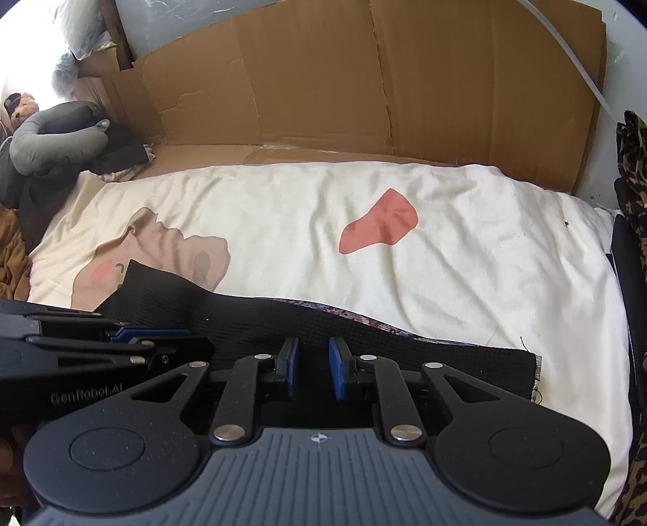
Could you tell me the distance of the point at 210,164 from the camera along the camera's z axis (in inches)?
17.19

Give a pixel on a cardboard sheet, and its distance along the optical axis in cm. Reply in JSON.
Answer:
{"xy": [364, 81], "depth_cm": 28.5}

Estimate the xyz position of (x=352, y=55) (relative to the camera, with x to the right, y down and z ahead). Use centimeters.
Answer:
(3.4, -24.1, 26.5)

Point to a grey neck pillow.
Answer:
[53, 134]

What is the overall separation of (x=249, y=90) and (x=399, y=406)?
1.457ft

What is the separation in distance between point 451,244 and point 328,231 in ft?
0.334

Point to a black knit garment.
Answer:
(445,356)

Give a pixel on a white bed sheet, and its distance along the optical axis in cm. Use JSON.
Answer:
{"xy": [465, 243], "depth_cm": 21.3}

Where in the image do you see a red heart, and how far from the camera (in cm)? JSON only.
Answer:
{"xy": [380, 229], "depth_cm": 24.2}

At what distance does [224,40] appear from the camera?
1.044 ft

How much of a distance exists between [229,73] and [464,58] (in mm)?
328

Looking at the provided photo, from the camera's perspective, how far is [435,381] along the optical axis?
77mm

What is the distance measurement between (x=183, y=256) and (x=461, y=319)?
0.243 metres

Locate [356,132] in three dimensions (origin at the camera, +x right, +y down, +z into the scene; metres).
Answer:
(0.045, -0.177, 0.346)

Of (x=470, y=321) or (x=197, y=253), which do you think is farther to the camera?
(x=197, y=253)

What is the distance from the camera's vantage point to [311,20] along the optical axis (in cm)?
25.0

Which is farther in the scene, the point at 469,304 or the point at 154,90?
the point at 154,90

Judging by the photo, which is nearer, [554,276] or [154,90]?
[554,276]

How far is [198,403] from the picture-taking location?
7.0 centimetres

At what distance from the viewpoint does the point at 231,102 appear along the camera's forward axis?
40.3 centimetres

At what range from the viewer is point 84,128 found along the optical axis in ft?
1.575

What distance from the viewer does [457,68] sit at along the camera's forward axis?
21.8 centimetres
